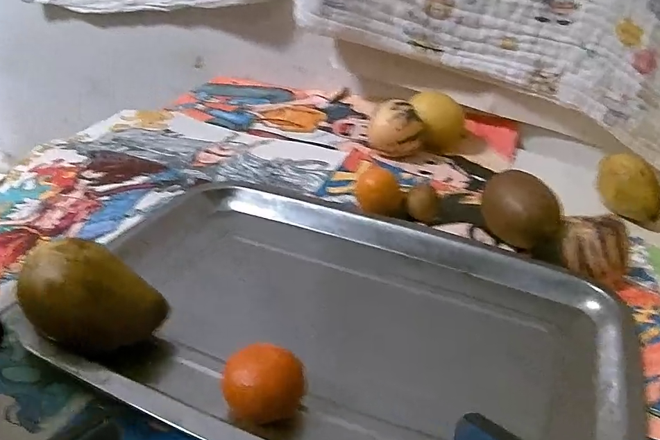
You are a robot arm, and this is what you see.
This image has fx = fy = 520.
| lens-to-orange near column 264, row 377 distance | 20.1 centimeters |
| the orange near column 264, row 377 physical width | 3.3 centimeters |
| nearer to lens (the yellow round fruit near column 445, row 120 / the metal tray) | the metal tray |
